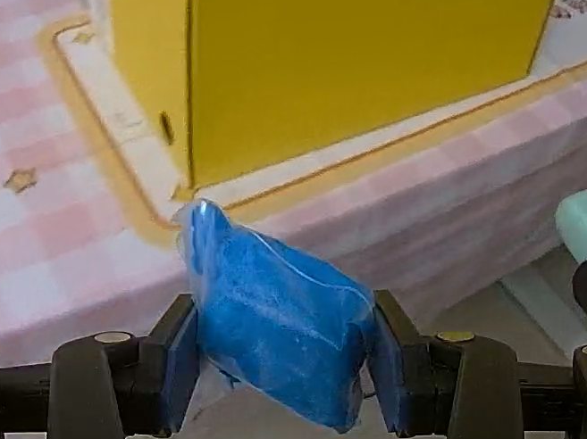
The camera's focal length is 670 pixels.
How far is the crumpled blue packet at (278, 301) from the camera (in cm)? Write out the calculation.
Real span ≈ 3.1 cm
Edges: (236, 383), (304, 252)
Span in pixels = √((304 - 236)² + (383 - 252)²) = 148 px
Depth = focal length × real span / span in pixels = 670 × 3.1 / 148 = 14.0 cm
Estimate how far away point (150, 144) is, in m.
0.348
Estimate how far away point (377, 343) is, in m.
0.123
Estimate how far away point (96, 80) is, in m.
0.387
